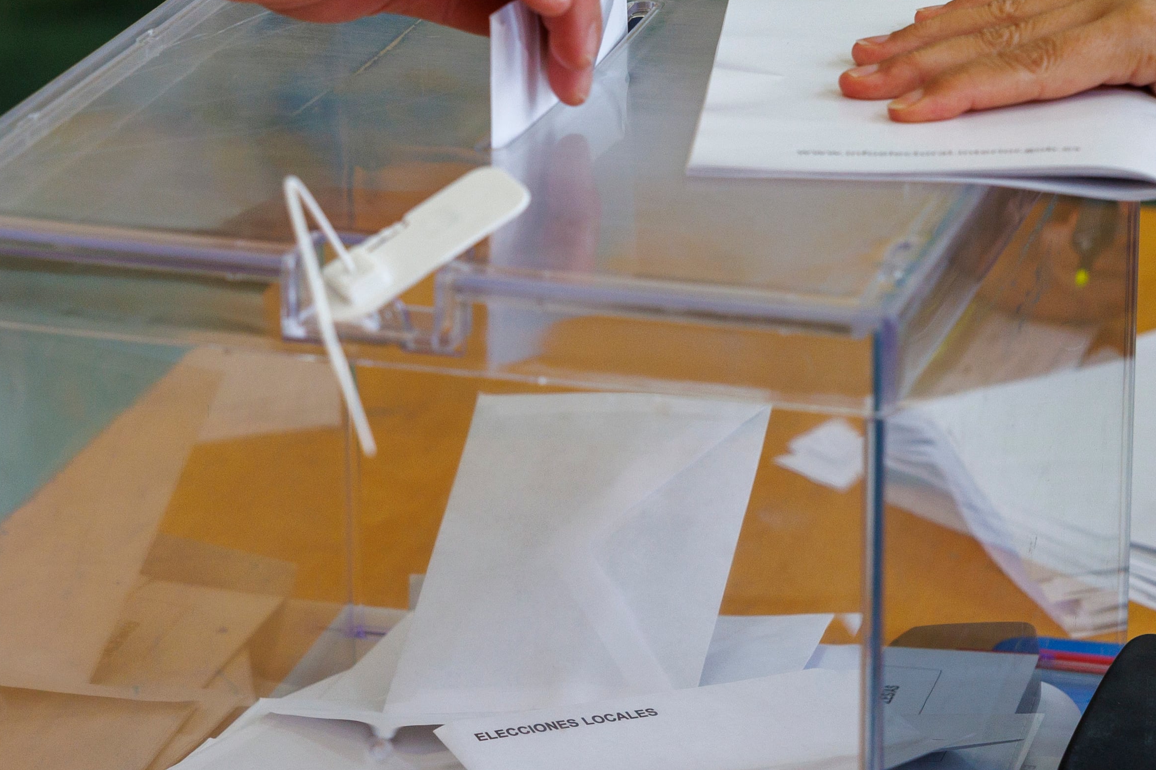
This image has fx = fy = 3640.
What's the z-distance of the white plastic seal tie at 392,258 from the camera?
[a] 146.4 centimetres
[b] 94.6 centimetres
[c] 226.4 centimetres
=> [b] 94.6 centimetres
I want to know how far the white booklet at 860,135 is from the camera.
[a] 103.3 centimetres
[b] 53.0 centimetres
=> [a] 103.3 centimetres
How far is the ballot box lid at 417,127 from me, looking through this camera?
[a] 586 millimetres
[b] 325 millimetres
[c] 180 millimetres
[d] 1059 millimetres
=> [d] 1059 millimetres
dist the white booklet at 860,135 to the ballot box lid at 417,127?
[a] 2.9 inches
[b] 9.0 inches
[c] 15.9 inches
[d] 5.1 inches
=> [d] 5.1 inches
